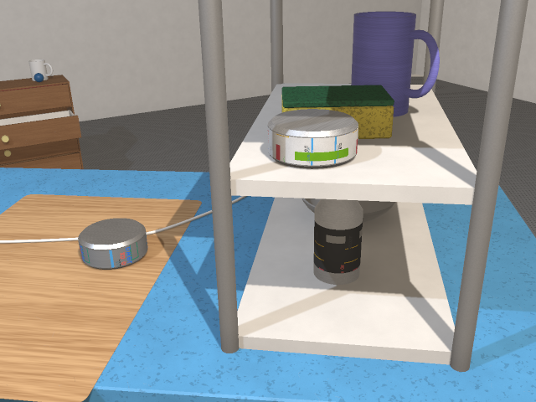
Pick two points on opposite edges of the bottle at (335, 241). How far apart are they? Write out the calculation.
Actual size ≈ 5.2 cm
Edge pixels: (314, 240), (361, 243)
Size in pixels = sqrt((361 - 314)^2 + (243 - 240)^2) = 47 px
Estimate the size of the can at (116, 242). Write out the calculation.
Actual size ≈ 8.2 cm
Edge pixels: (79, 249), (145, 238)
Size in pixels = sqrt((145 - 79)^2 + (249 - 238)^2) = 67 px
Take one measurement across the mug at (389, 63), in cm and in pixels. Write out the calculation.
Actual size ≈ 9.8 cm
Edge pixels: (352, 62), (439, 66)
Size in pixels = sqrt((439 - 352)^2 + (66 - 62)^2) = 87 px
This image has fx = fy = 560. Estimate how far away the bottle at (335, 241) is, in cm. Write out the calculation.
Depth = focal length * actual size / size in pixels = 560 * 5.2 / 47 = 62.0 cm
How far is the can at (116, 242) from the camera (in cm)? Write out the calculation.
Depth = focal length * actual size / size in pixels = 560 * 8.2 / 67 = 68.5 cm
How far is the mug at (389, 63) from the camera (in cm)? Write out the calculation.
Depth = focal length * actual size / size in pixels = 560 * 9.8 / 87 = 63.1 cm
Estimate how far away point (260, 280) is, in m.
0.644
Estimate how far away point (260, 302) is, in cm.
60.3
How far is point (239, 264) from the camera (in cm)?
70.8
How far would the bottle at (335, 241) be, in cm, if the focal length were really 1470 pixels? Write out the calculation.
Depth = focal length * actual size / size in pixels = 1470 * 5.2 / 47 = 162.6 cm
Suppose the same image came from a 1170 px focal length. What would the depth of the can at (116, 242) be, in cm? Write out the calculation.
Depth = focal length * actual size / size in pixels = 1170 * 8.2 / 67 = 143.2 cm
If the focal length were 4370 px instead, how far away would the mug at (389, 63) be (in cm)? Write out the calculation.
Depth = focal length * actual size / size in pixels = 4370 * 9.8 / 87 = 492.3 cm
